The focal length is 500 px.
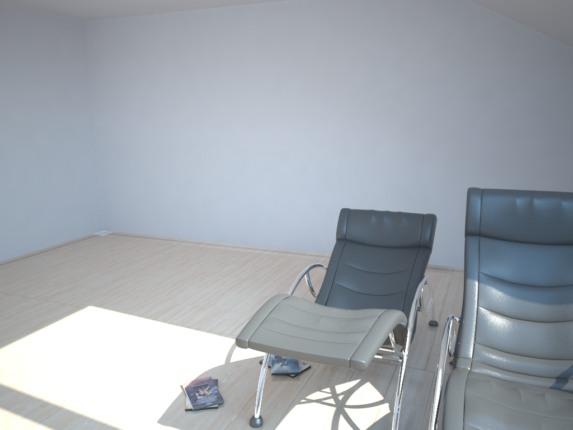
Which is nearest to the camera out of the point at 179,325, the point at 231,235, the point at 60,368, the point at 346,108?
the point at 60,368

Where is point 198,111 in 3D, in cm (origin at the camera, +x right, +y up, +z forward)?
(-111, 131, 627)

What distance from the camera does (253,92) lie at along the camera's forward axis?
234 inches

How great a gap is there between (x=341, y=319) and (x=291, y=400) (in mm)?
822

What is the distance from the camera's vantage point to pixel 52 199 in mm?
6381

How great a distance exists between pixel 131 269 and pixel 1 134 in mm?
2152

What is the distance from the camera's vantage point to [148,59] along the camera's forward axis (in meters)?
6.42

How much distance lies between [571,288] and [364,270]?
4.47ft

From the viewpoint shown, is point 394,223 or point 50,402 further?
point 394,223

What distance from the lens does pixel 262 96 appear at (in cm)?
590

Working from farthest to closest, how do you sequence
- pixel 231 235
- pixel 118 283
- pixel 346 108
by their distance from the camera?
pixel 231 235
pixel 346 108
pixel 118 283

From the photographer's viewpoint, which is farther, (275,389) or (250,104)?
(250,104)

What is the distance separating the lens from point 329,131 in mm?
5665

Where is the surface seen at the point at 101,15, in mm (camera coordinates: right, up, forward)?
(-2364, 2542, 6342)

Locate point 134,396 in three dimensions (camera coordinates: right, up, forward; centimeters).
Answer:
(-94, -112, 307)

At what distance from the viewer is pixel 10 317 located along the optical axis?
4.28 m

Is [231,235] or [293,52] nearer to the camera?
[293,52]

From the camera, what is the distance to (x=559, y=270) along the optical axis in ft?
8.93

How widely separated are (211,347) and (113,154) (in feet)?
13.7

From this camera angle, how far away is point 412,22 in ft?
16.7

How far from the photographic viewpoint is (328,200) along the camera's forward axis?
5829mm

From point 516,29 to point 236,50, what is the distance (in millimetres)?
3033

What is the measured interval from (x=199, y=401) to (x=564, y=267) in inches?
87.2
